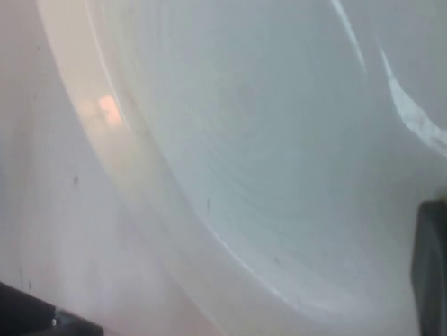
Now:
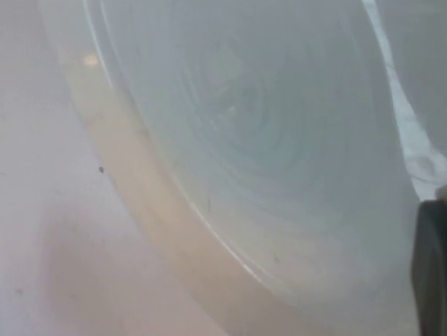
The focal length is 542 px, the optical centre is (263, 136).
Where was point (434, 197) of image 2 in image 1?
moved
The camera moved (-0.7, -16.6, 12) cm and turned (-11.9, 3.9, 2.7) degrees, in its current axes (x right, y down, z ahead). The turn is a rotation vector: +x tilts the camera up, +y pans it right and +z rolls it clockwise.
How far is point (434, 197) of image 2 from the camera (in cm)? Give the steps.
In image 1: it moved, so can't triangulate
Depth by eye ≈ 12.5 cm
